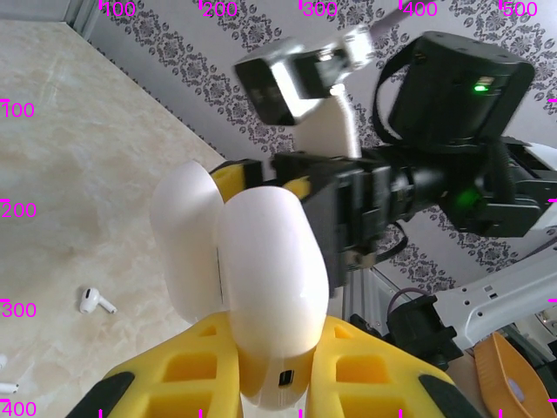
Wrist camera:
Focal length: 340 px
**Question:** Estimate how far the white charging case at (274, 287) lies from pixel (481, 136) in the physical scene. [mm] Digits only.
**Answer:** 212

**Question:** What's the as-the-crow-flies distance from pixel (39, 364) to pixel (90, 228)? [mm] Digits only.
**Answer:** 148

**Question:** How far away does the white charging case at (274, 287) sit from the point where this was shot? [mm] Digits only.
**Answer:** 65

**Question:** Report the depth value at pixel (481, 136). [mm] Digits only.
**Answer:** 217

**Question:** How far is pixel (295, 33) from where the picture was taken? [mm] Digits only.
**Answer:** 614

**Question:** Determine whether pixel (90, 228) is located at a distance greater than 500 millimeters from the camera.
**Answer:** no

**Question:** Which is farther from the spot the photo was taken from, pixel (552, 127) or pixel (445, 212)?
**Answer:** pixel (552, 127)

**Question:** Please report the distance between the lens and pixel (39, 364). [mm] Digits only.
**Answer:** 259

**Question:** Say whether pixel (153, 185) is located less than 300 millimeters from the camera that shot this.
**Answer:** no

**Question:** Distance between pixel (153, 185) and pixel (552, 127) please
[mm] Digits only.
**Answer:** 671

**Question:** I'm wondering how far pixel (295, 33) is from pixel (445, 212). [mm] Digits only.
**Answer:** 488

